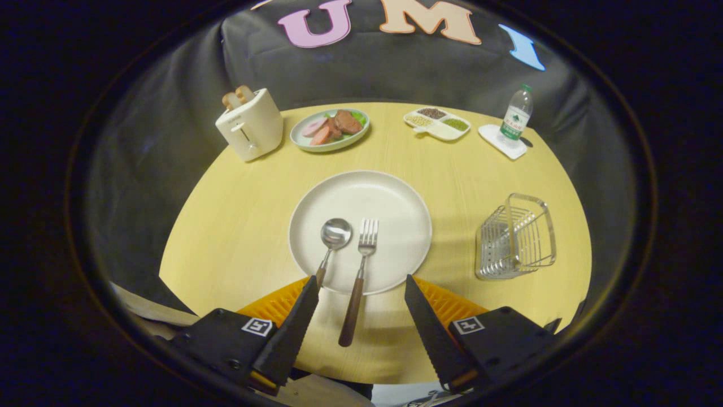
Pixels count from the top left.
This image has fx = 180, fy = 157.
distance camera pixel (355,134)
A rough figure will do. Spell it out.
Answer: Four hundred fifteen millimetres
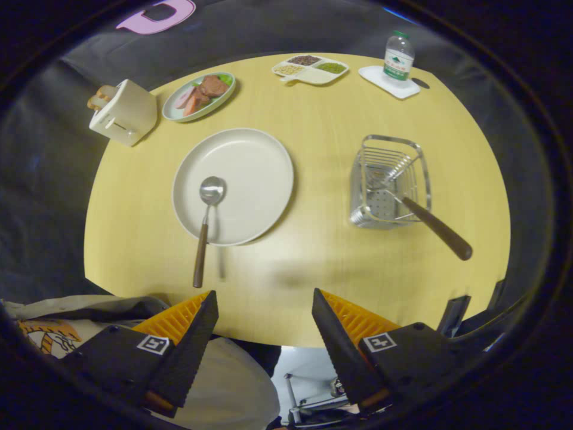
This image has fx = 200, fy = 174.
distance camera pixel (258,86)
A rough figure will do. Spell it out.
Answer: Three hundred seventy-three millimetres
